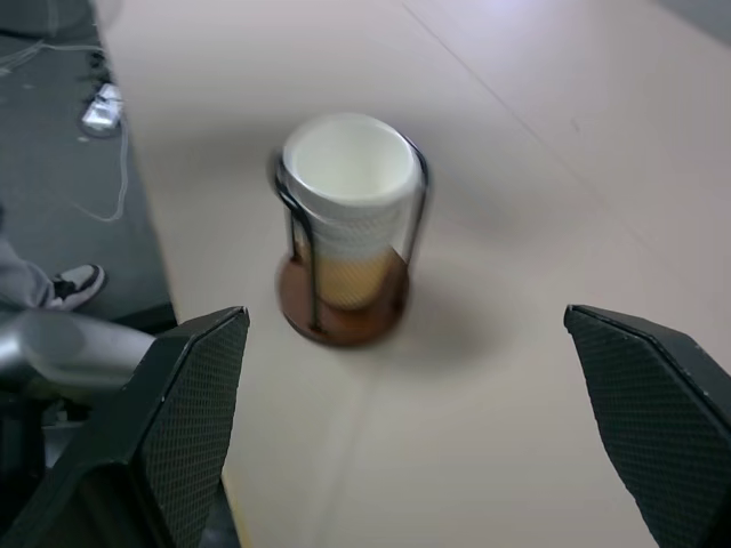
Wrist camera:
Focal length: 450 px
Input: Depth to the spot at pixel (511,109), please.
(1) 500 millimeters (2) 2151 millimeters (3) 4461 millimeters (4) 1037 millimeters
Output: (1) 500 millimeters
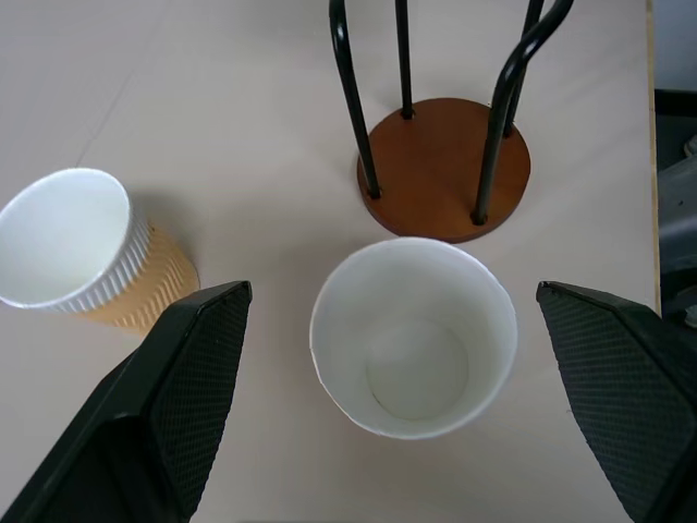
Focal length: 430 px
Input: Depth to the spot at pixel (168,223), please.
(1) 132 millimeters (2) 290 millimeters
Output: (2) 290 millimeters
